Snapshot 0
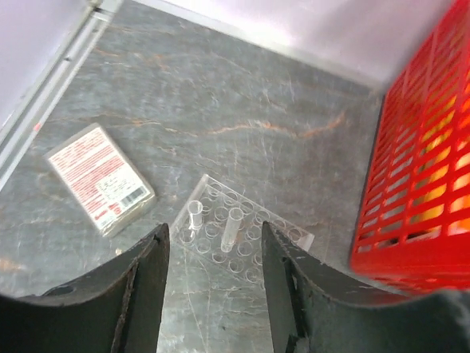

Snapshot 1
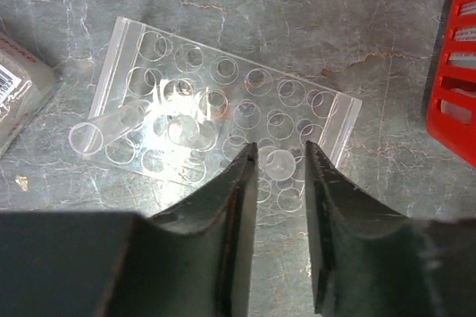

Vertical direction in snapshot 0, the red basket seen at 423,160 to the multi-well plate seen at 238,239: down.
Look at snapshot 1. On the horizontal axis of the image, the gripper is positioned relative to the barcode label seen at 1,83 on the right.
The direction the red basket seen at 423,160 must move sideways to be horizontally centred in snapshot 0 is left.
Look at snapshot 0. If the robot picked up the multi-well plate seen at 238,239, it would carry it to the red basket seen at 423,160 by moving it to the right in the frame.
